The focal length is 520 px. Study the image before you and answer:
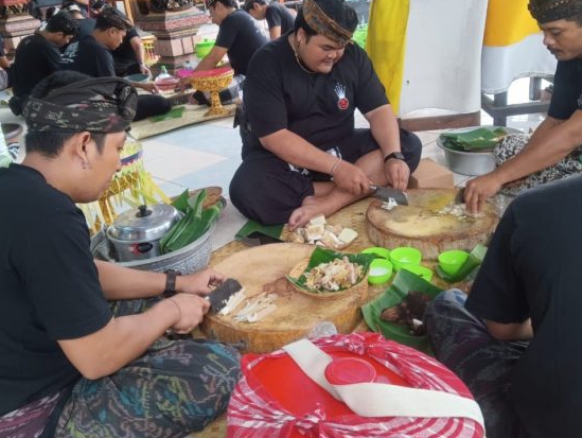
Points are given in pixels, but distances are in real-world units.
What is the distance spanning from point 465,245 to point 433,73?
1.98 meters

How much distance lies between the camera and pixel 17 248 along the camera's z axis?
3.75 ft

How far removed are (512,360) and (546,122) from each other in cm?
154

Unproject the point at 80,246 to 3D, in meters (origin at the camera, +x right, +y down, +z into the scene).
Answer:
(-0.49, 0.06, 1.20)

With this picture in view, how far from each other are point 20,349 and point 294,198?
1686mm

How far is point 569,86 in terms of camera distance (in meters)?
2.36

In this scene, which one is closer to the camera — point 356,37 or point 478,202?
point 478,202

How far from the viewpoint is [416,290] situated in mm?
1934

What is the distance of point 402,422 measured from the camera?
2.96 feet

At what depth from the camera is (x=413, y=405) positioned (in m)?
0.92

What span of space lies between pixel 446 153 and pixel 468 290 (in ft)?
5.30

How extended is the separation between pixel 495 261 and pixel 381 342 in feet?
1.09

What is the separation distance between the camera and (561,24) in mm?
2098

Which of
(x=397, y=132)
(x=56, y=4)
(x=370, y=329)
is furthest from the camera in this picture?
(x=56, y=4)

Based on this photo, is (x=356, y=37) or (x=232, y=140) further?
(x=356, y=37)

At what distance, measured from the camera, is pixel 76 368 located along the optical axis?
4.50 feet

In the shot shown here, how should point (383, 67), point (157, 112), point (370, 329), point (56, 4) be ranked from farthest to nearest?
point (56, 4), point (157, 112), point (383, 67), point (370, 329)

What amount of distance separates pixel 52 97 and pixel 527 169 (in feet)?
6.36

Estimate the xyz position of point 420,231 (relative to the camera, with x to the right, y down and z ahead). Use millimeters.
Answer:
(548, 53, 2208)

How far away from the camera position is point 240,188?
2.74m

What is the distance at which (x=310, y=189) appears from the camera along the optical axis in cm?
281

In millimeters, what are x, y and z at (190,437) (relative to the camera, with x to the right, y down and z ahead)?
(-322, 694, 1670)

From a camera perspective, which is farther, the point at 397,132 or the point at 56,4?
the point at 56,4
